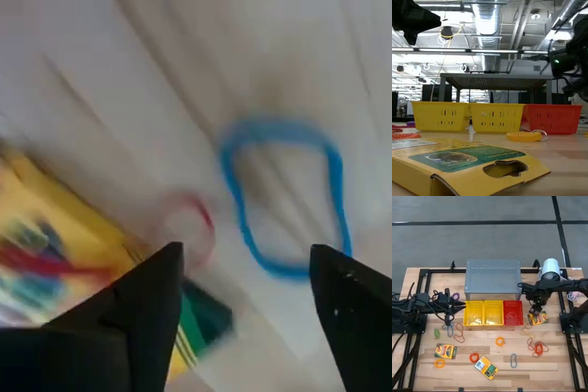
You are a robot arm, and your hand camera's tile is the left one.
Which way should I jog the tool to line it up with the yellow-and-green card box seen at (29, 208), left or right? left
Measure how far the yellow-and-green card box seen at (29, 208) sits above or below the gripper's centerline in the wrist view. up by 1.6 cm
